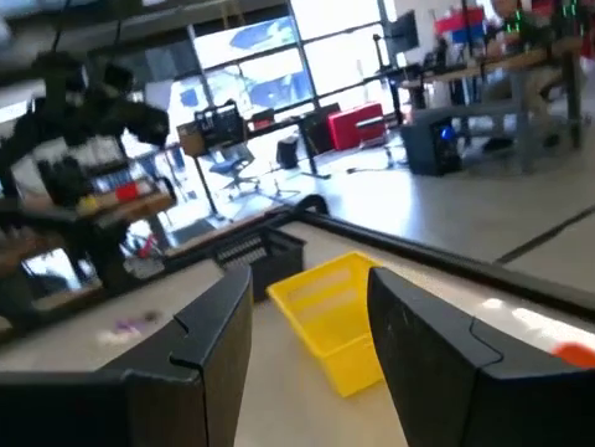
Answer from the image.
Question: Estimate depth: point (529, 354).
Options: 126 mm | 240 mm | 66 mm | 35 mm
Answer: 66 mm

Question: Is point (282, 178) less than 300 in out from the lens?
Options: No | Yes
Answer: Yes

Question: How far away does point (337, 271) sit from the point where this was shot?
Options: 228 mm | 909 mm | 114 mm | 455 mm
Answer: 455 mm

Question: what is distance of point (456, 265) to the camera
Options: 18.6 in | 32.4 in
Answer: 18.6 in

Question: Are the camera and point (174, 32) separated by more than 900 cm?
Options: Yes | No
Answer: No

